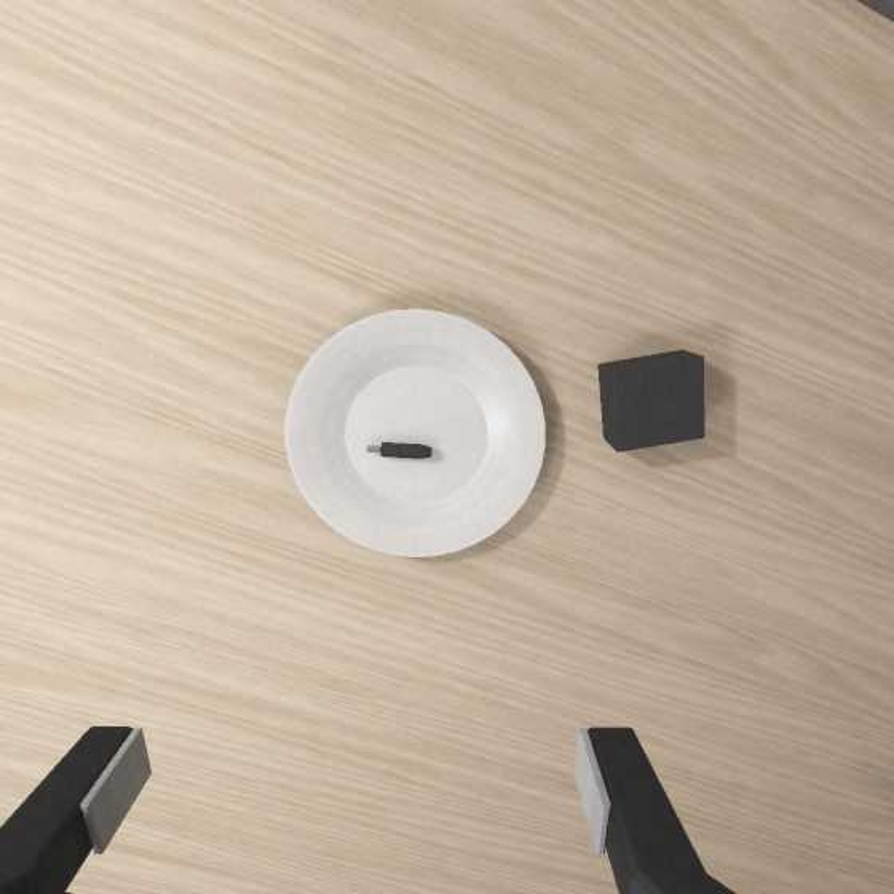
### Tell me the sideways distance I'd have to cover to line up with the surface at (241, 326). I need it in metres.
0.125 left

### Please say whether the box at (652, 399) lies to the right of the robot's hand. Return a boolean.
True

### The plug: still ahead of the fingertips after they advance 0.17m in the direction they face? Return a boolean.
True

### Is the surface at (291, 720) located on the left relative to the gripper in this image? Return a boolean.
True

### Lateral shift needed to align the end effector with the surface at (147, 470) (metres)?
0.209 left

